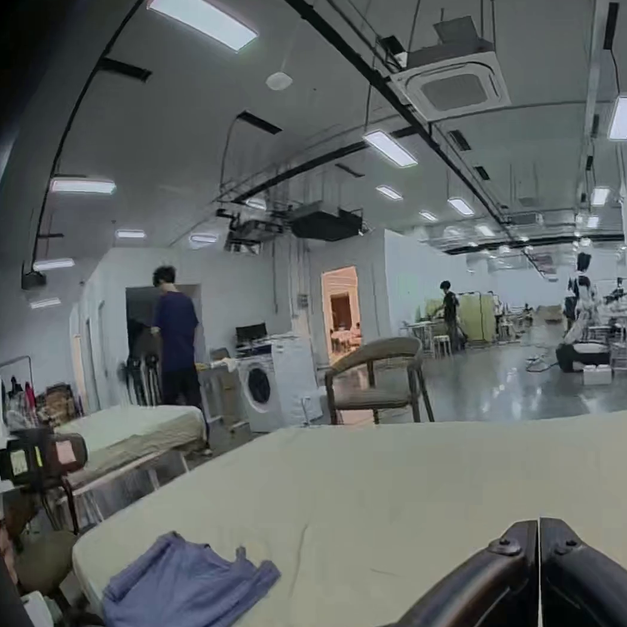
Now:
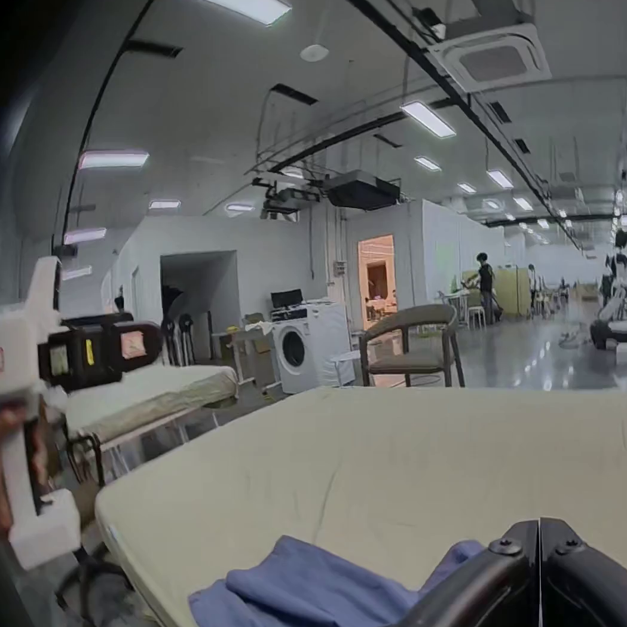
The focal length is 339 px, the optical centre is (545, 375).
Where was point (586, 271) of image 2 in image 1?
[548, 294]
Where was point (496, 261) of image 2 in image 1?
[459, 288]
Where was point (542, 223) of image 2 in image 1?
[504, 248]
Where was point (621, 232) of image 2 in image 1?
[582, 254]
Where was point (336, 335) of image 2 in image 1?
[302, 371]
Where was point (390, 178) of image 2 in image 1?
[352, 208]
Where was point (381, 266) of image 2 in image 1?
[344, 297]
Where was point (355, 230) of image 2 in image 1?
[319, 261]
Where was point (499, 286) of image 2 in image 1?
[464, 313]
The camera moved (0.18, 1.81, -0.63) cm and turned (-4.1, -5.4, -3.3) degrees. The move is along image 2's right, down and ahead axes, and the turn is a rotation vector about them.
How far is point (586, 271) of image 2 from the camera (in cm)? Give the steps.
Same point in image 1: (548, 294)
Lens distortion: small
Corrected for the turn = (548, 294) rotated by (4.1, 5.4, 3.3) degrees = (586, 269)
Parallax in y = 269 − 271 = -2 px, too small to triangulate
Depth ≈ 768.8 cm
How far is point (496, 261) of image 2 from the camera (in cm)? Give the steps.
Same point in image 1: (459, 288)
Lens distortion: small
Corrected for the turn = (459, 288) rotated by (4.1, 5.4, 3.3) degrees = (497, 260)
Parallax in x = 497 − 496 = 1 px, too small to triangulate
Depth ≈ 808.1 cm
